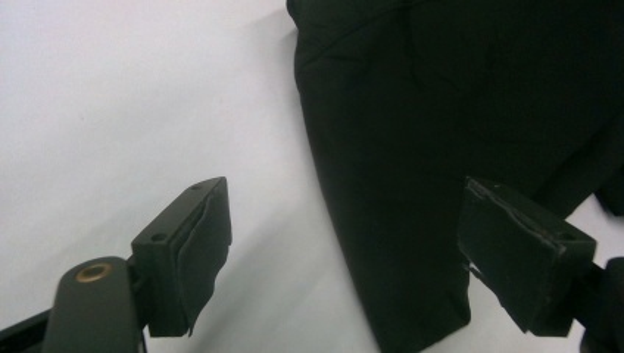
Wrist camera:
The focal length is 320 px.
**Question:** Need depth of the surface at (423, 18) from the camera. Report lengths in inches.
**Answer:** Roughly 7.6 in

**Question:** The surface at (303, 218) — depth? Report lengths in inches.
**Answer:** Roughly 5.7 in

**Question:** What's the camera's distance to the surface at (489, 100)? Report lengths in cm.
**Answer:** Roughly 19.3 cm

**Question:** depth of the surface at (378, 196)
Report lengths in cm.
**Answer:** Roughly 14.4 cm

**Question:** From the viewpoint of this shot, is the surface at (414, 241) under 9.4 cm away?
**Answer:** No

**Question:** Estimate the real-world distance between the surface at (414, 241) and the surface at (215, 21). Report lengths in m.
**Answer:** Roughly 0.173 m

